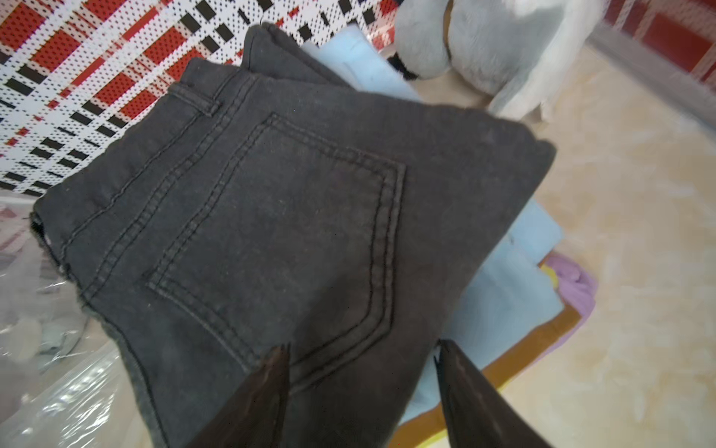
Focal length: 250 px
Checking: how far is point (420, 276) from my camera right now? 93 mm.
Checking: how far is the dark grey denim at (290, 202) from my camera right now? 133 mm.
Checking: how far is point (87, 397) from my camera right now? 422 mm.
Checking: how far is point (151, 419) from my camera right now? 131 mm.
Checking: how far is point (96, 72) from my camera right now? 388 mm.
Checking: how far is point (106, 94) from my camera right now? 416 mm.
